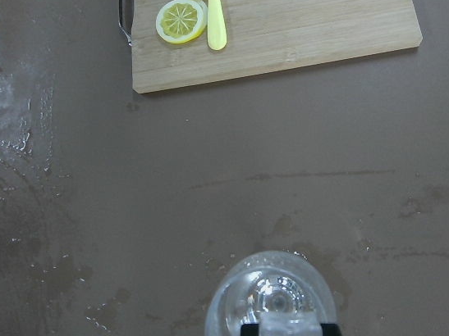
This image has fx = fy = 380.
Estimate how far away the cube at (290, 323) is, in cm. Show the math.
Real size ≈ 2.4 cm
Opposite edges: (258, 323), (319, 323)
Apparent size = 319 - 258 = 61 px
Depth = focal length * real size / apparent size = 380 * 2.4 / 61 = 15.0 cm
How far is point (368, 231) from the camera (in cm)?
37.8
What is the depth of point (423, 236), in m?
0.370
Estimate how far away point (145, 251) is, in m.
0.402
